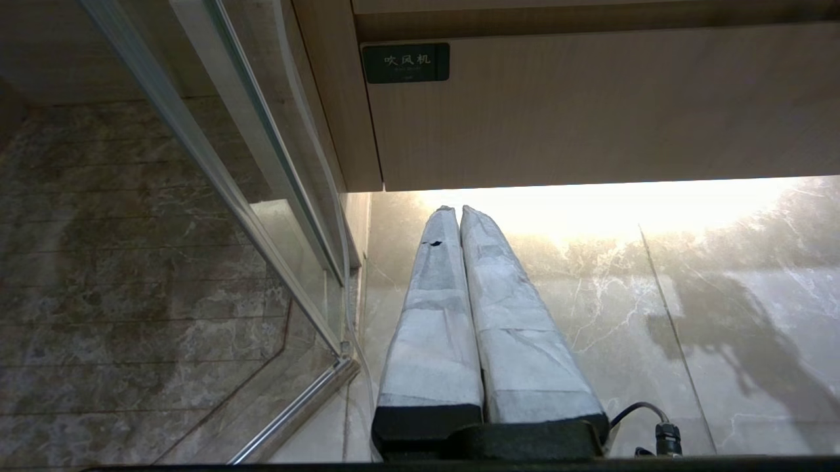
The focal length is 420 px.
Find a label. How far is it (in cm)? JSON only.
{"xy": [405, 63], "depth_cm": 45.8}
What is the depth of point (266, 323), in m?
0.69
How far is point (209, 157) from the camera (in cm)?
30.6
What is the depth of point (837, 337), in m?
0.66
